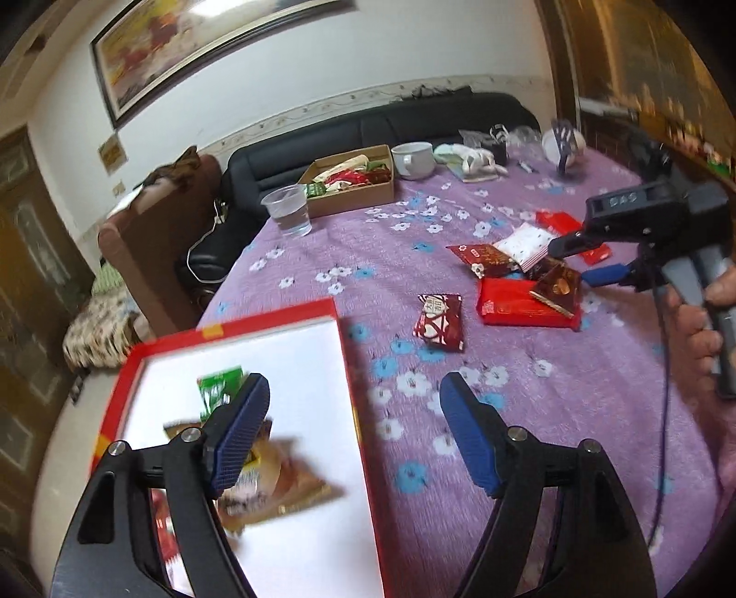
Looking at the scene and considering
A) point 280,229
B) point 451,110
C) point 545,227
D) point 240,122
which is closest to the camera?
point 545,227

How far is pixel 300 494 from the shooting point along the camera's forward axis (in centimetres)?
13.9

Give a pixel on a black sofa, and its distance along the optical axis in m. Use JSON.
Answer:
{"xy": [368, 134], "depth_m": 1.301}

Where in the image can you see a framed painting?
(207,51)

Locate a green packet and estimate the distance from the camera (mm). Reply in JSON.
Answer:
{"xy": [221, 387], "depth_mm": 215}

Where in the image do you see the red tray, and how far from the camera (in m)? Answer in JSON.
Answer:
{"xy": [314, 399], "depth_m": 0.215}

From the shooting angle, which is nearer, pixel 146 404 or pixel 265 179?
pixel 146 404

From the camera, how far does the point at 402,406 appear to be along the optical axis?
0.653ft

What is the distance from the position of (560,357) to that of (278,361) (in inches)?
9.79

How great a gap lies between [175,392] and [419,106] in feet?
5.31

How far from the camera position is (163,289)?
1110 mm

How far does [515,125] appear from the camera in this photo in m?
1.16

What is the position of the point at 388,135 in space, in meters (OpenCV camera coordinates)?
(0.177, -0.864, 1.292)

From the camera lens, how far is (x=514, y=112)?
1142mm

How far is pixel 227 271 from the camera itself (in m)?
1.18

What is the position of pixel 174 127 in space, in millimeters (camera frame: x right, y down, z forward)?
(-1252, -1214, 1407)

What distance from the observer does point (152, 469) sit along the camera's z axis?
0.06 m

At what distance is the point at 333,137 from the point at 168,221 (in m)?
0.95

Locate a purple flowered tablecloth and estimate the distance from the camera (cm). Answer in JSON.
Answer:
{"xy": [529, 414], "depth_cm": 16.1}

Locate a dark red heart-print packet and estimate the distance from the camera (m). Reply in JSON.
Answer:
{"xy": [439, 322], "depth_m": 0.225}

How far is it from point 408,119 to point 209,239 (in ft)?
3.92

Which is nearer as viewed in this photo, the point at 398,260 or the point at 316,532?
the point at 316,532

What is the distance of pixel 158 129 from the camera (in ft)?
4.55
